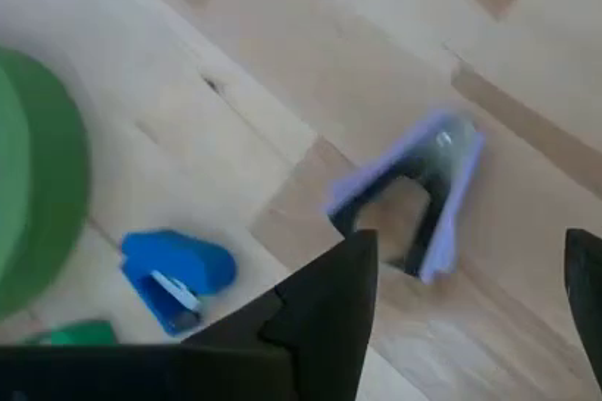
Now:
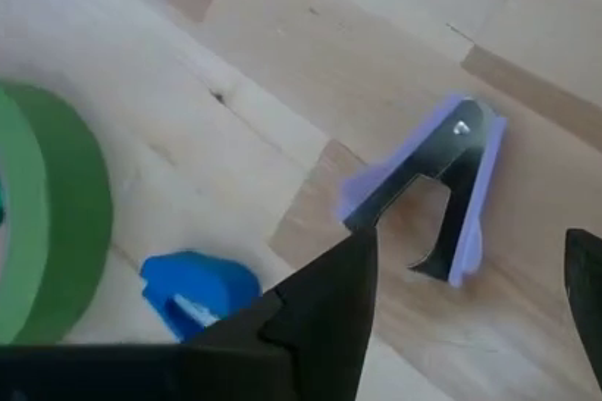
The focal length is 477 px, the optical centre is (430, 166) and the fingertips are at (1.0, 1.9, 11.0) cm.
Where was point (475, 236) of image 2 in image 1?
[449, 238]
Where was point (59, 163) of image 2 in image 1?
[42, 131]
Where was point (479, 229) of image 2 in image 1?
[453, 233]
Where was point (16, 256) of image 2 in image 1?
out of view
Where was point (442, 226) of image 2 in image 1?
[419, 227]
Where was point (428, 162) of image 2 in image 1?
[410, 166]
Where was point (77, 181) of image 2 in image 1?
[59, 152]
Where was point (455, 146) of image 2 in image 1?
[437, 154]
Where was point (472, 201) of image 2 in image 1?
[447, 207]
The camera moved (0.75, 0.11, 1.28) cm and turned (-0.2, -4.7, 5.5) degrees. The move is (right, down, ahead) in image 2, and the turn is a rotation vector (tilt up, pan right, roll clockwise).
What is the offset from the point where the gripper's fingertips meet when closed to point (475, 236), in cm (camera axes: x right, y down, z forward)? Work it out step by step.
Same point in image 1: (449, 238)
Lens distortion: small
Without the rotation = (449, 238) rotated by (0.2, 4.7, -5.5) degrees = (495, 233)
Disparity in x = 495 − 475 = 20 px
Pixels from centre = 495 − 430 = 65 px
Depth = (focal length × move right − pixels from centre × move ahead) ÷ disparity = (477 × 0.75 − 65 × 1.28) ÷ 20 = (357.75 − 83.2) ÷ 20 = 274.55 ÷ 20 = 13.7 cm
Right of the camera = (x − centre x) × depth ÷ focal length = (475 − 430) × 13.7 ÷ 477 = 1.3 cm
Down from the camera = (y − centre y) × depth ÷ focal length = (236 − 166) × 13.7 ÷ 477 = 2.0 cm
From the fingertips = (right, down, depth) − fingertips = (1.3, 2.0, 13.7) − (1.0, 1.9, 11.0) = (0.3, 0.1, 2.7) cm
Would closing now pinch that exact spot? no
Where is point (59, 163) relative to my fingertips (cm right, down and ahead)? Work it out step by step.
Same point in image 1: (42, 131)
Lens distortion: small
Without the rotation = (42, 131) rotated by (0.2, 4.7, -5.5) degrees = (101, 165)
Disparity in x = 101 − 59 = 42 px
Pixels from centre = 101 − 430 = -329 px
Depth = (focal length × move right − pixels from centre × move ahead) ÷ disparity = (477 × 0.75 − (-329) × 1.28) ÷ 42 = (357.75 − (-421.12)) ÷ 42 = 778.87 ÷ 42 = 18.5 cm
Right of the camera ≈ -14.6 cm
Down from the camera ≈ -0.1 cm
From the fingertips = (right, down, depth) − fingertips = (-14.6, -0.1, 18.5) − (1.0, 1.9, 11.0) = (-15.6, -2.0, 7.5) cm
Would closing now pinch that exact spot? no
